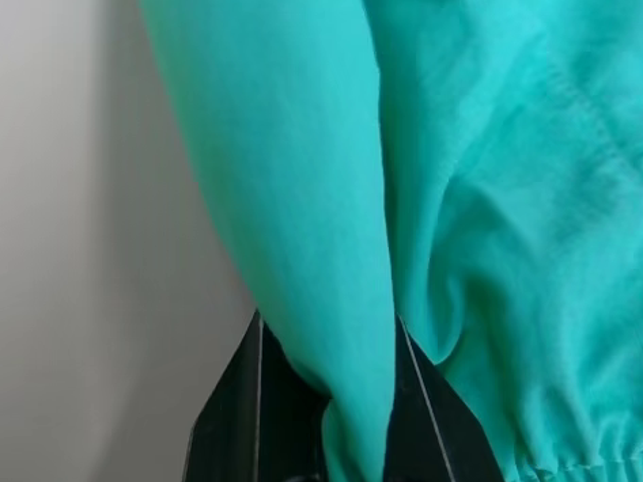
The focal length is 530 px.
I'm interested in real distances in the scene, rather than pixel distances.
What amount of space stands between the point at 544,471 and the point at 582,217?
4.6 centimetres

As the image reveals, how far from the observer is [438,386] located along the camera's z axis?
6.5cm

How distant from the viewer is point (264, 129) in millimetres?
63

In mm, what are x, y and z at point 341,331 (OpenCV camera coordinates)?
(2, 11, 64)

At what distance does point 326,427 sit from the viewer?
2.42 inches

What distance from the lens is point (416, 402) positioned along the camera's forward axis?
6.3cm

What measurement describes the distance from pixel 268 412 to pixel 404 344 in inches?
0.72

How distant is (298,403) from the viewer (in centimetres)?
6.2

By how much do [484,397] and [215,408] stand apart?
0.054 m

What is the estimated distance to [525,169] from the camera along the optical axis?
10.1 cm

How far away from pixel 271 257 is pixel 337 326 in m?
0.011

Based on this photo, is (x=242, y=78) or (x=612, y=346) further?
(x=612, y=346)

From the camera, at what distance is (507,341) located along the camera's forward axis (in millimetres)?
97

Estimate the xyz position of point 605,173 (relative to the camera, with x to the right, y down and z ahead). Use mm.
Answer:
(54, -13, 106)

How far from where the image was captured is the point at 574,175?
0.341 ft

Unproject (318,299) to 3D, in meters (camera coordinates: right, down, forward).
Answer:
(0.000, 0.007, 0.063)

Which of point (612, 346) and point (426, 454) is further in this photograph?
point (612, 346)

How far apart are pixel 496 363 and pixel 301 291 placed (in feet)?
0.166

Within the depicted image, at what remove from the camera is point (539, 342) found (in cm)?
9.7

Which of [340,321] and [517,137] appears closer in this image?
[340,321]

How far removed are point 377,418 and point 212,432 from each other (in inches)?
0.74
